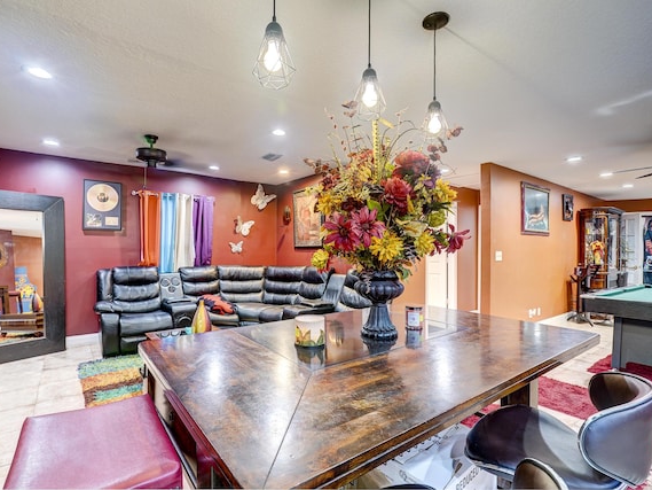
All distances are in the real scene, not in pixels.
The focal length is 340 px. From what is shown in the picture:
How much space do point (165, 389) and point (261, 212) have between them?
17.6 feet

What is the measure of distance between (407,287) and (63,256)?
15.0 ft

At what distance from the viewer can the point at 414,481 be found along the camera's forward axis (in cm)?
119

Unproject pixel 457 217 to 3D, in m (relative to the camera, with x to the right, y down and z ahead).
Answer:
(2.39, -0.50, 6.33)

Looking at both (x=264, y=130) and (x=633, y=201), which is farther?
(x=633, y=201)

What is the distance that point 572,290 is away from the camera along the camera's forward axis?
6569 mm

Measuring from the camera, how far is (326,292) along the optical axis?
4.65m

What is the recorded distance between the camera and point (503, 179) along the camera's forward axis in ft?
16.0

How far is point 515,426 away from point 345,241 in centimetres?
90

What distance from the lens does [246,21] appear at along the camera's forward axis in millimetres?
1734

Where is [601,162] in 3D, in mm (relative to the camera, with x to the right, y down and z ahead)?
(3637, -1093, 4666)

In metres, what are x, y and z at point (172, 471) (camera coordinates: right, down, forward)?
(-0.39, 0.57, 0.85)

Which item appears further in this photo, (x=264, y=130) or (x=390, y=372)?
(x=264, y=130)

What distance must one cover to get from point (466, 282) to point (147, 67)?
6083mm

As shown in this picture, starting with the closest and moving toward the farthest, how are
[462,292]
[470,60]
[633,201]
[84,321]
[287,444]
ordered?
[287,444]
[470,60]
[84,321]
[462,292]
[633,201]

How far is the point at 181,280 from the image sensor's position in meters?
4.94

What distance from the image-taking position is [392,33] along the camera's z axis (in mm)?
1861

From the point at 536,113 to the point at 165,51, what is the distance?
9.60 feet

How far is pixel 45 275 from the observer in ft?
13.2

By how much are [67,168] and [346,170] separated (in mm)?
4525

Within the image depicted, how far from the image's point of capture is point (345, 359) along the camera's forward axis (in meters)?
1.17

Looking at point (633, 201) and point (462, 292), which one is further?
point (633, 201)

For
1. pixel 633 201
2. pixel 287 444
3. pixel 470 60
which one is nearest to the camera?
pixel 287 444
